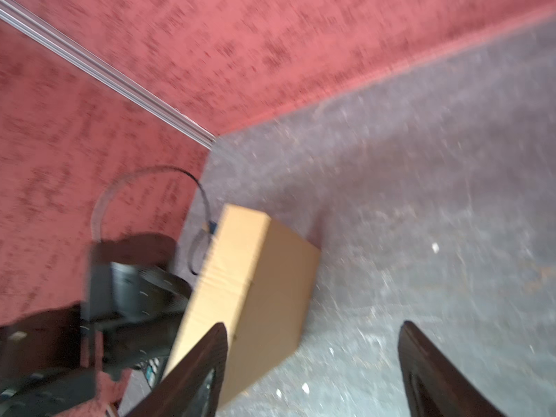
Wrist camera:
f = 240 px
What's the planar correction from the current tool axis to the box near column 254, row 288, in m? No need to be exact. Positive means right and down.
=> [-0.04, 0.05]
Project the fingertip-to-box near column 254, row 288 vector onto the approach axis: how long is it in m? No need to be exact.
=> 0.08
